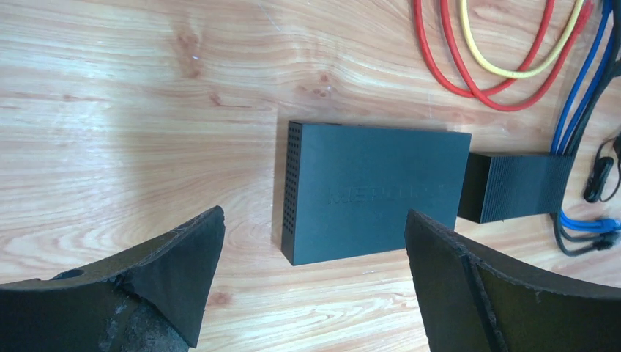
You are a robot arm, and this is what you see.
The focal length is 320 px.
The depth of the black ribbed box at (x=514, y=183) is thirty-one centimetres.
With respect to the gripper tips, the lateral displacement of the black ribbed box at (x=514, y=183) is twenty centimetres right.
